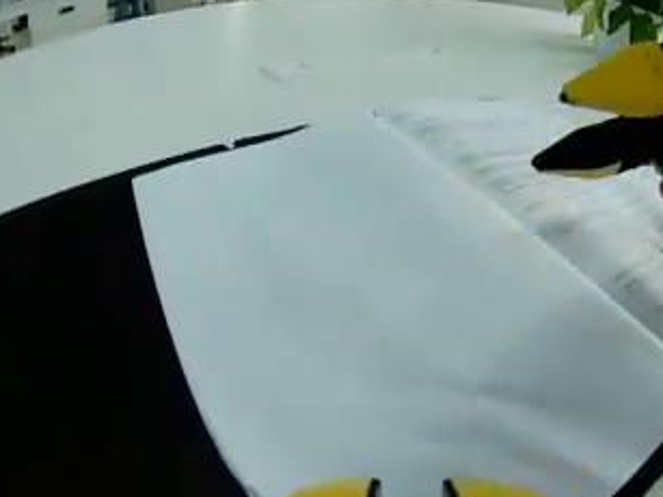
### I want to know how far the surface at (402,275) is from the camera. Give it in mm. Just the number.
209

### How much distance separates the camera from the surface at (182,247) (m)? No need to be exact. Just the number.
0.23

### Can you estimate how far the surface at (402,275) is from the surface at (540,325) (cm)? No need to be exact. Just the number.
7

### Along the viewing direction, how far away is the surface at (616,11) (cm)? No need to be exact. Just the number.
64

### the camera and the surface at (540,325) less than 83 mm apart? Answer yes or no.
no

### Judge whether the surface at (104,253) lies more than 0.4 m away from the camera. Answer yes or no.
no

